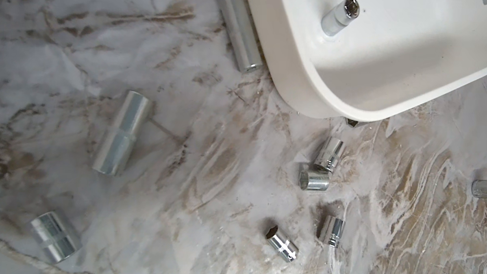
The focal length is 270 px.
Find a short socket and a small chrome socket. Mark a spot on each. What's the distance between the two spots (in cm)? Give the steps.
Short socket: at (278, 238), depth ~ 19.6 cm
Small chrome socket: at (338, 18), depth ~ 21.1 cm
Difference in the image plane ~ 16.1 cm
Depth difference = 21.1 - 19.6 = 1.5 cm
Distance = sqrt(difference in the image plane**2 + depth difference**2) = sqrt(16.1**2 + 1.5**2) = 16.2 cm
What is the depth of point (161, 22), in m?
0.179
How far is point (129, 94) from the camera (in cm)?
15.9
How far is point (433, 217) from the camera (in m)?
0.283
